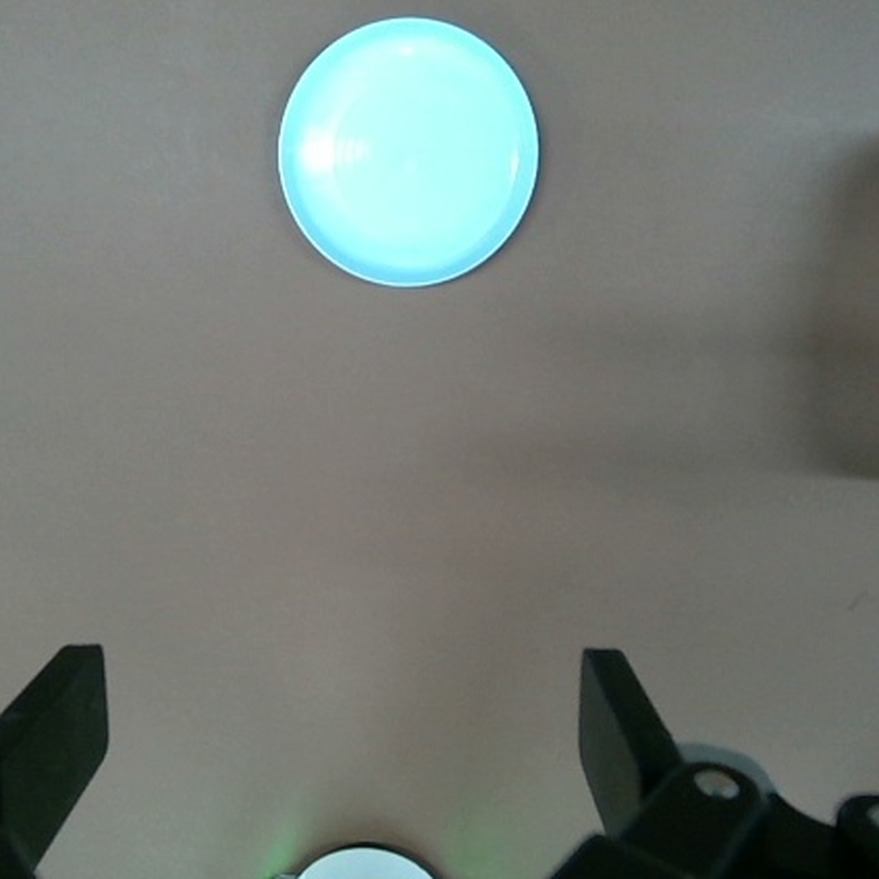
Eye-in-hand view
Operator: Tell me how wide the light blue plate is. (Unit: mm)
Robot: 185 mm
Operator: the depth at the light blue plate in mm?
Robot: 581 mm
